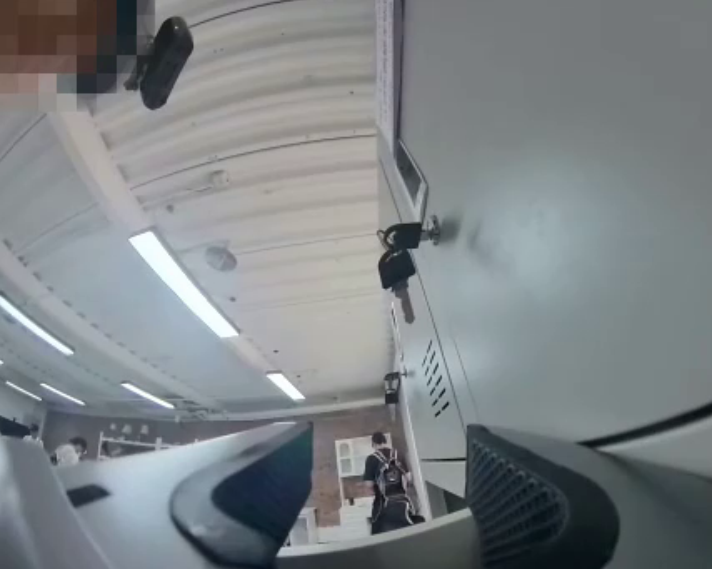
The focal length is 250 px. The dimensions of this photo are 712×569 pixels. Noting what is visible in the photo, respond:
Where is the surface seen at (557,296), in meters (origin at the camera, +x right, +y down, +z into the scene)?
(0.057, 0.002, 0.058)

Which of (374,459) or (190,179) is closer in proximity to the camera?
(190,179)

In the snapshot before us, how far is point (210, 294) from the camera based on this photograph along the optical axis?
7.283 ft

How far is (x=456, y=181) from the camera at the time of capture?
0.399 feet

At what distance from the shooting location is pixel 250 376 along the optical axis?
3666 mm

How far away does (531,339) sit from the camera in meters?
0.073

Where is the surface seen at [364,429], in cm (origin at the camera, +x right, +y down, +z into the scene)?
(10.5, 255.8, 403.1)

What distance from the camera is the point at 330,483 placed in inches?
136.59

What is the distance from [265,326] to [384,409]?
2.813m

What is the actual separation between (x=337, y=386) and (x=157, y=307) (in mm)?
3165

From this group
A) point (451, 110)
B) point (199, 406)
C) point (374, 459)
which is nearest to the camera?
point (451, 110)

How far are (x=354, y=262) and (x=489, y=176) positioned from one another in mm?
2032

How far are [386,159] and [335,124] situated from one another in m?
1.196

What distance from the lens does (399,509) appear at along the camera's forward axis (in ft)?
4.594

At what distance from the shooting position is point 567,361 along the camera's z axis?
0.054 m

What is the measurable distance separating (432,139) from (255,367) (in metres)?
3.687

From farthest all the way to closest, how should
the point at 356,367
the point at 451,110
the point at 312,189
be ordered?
the point at 356,367 → the point at 312,189 → the point at 451,110

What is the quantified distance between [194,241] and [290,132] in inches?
42.65

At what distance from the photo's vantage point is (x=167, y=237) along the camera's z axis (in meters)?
1.695

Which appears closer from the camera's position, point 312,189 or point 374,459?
point 312,189

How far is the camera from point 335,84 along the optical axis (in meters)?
1.124

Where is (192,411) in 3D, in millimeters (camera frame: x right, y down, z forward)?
(-3239, 2371, 4167)

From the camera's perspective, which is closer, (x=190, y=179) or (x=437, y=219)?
(x=437, y=219)
